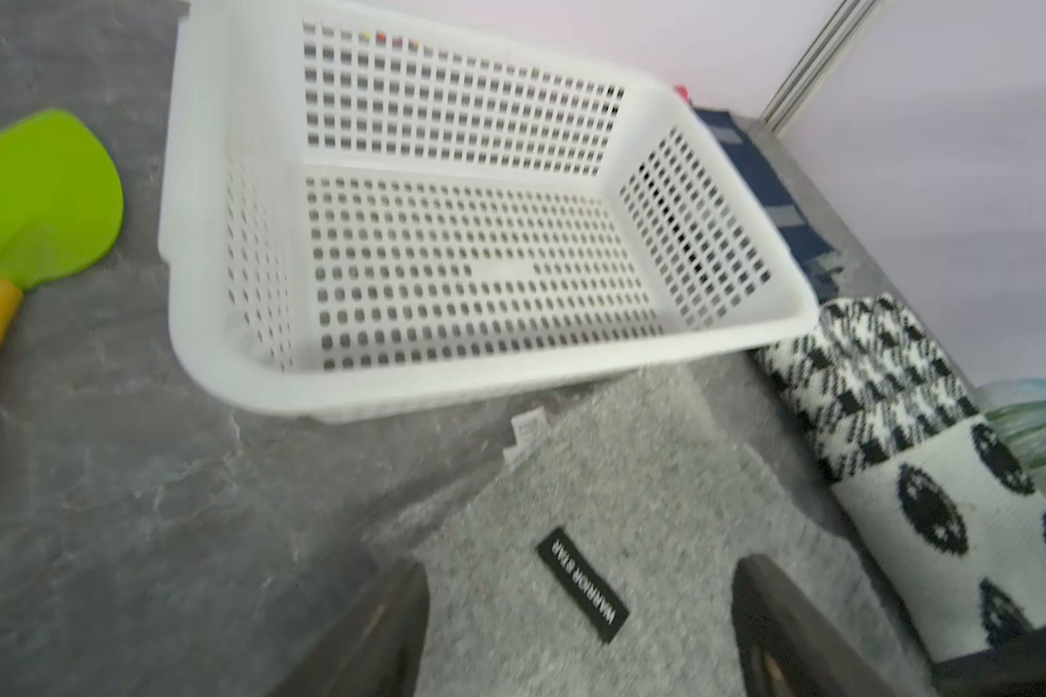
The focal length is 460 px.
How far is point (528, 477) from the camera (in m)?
0.277
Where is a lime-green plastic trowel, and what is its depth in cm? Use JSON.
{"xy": [29, 184], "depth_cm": 24.8}
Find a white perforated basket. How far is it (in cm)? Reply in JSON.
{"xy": [459, 213], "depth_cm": 36.4}
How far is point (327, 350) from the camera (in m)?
0.268
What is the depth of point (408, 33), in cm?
30.6
